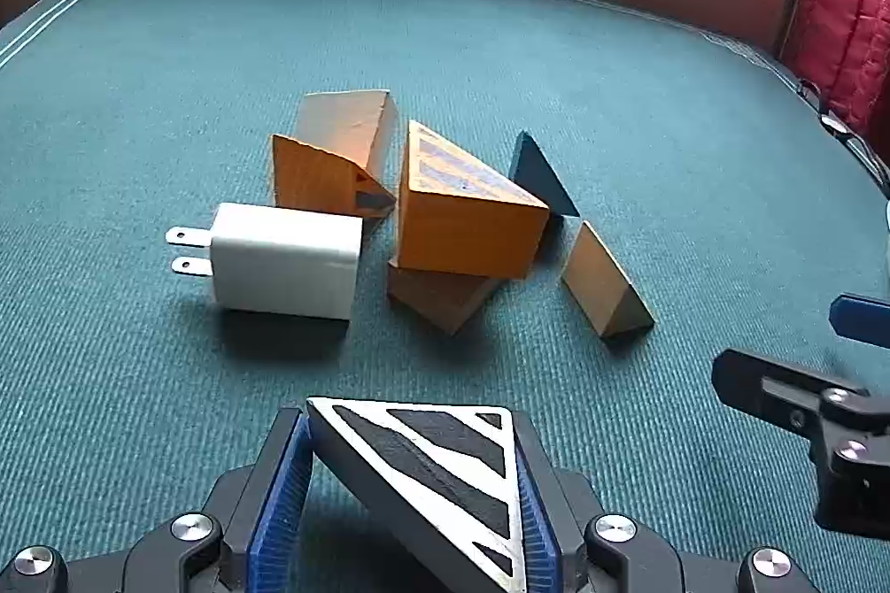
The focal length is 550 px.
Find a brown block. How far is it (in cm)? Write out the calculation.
Position in the image: (444, 296)
Opposite edges: (434, 327), (445, 274)
Size in the image = sqrt((445 - 434)^2 + (327 - 274)^2) = 54 px
Physical size ≈ 1.7 cm
Depth = focal length * physical size / size in the image = 550 * 1.7 / 54 = 17.3 cm
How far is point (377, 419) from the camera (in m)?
0.10
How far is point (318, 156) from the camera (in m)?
0.16
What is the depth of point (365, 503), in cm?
10.5
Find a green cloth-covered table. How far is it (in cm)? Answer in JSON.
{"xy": [43, 211], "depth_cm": 18.5}
